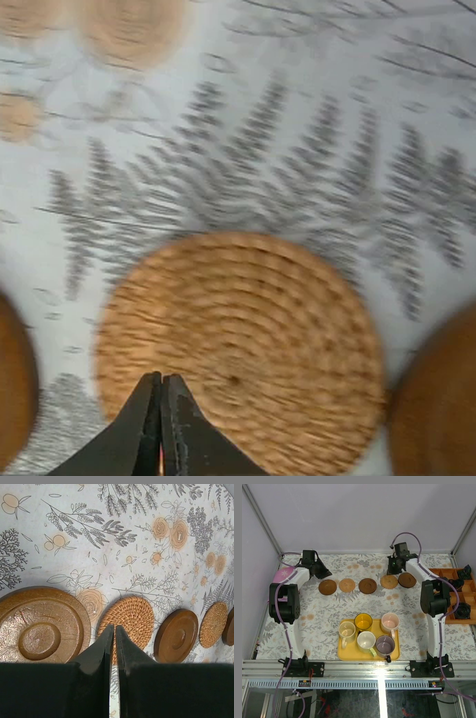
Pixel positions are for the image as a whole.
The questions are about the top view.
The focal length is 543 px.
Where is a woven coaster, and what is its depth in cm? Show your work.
Location: (243, 350)
Endpoints: (110, 299), (384, 394)
Apparent size = sqrt((384 - 110)^2 + (394 - 299)^2) = 290 px
Real size ≈ 10.2 cm
Distance from the camera = focal length * real size / apparent size = 543 * 10.2 / 290 = 19.1 cm
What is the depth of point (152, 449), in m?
0.094
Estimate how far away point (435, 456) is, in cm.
17.7
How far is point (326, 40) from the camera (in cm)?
16.5
